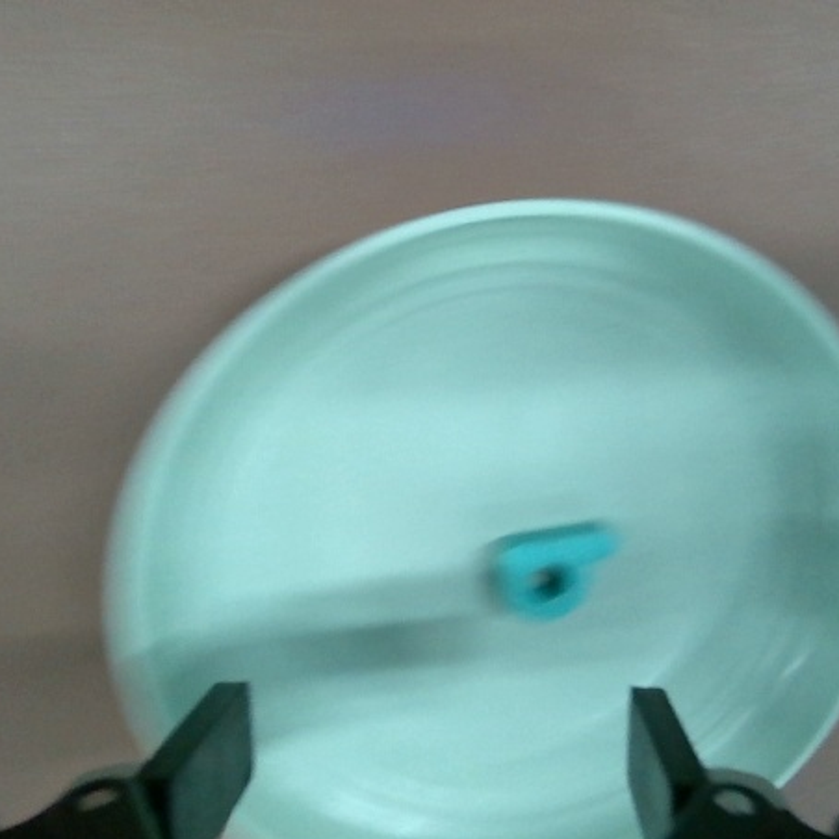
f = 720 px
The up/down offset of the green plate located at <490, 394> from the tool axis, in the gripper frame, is 71 mm up.
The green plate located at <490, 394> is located 77 mm from the end effector's fingertips.
